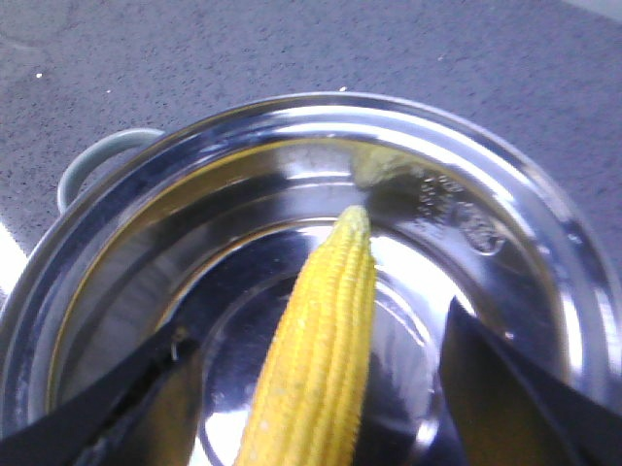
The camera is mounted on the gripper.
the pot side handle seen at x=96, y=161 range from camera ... 26.0cm
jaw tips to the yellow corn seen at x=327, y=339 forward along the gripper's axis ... 8.1cm
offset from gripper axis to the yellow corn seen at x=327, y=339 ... 0.5cm to the right, 5.1cm down
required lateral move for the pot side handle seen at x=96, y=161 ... left
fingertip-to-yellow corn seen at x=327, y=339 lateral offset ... 0.5cm to the right
